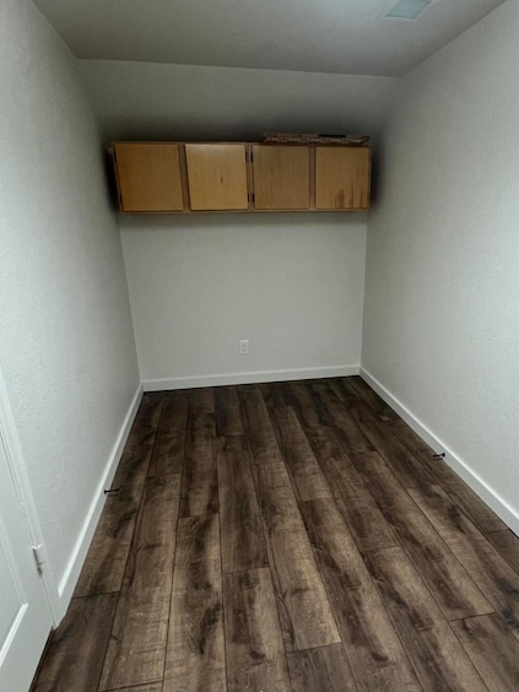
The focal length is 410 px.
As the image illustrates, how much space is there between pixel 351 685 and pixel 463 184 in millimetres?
2228

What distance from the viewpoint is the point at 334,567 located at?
5.42ft

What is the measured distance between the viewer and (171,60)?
2369 mm

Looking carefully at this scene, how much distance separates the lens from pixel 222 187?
286 cm

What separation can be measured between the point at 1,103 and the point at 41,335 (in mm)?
783

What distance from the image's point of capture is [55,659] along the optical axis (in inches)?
54.6

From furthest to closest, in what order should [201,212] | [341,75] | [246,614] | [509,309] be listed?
[201,212] → [341,75] → [509,309] → [246,614]

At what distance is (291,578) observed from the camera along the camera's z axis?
162 centimetres

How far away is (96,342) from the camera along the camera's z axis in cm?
231

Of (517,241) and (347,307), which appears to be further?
(347,307)

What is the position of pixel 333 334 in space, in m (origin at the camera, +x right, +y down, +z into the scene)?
(0.68, -0.09, 3.59)

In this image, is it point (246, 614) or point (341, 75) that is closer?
point (246, 614)

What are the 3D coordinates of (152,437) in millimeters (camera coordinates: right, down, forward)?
(-703, 630, 2790)

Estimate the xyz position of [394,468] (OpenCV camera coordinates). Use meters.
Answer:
(0.81, 0.73, 2.29)

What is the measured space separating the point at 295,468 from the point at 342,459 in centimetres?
30

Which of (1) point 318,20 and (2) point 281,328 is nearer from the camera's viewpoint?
(1) point 318,20

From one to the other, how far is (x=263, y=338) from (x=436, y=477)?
6.04ft

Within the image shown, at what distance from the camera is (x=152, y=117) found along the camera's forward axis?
9.23 feet

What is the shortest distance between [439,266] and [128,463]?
2197mm

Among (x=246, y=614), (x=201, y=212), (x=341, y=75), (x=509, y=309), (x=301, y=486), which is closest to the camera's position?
(x=246, y=614)

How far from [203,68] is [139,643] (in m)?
2.82

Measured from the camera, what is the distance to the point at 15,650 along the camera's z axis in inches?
48.4

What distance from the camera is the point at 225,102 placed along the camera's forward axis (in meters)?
2.72
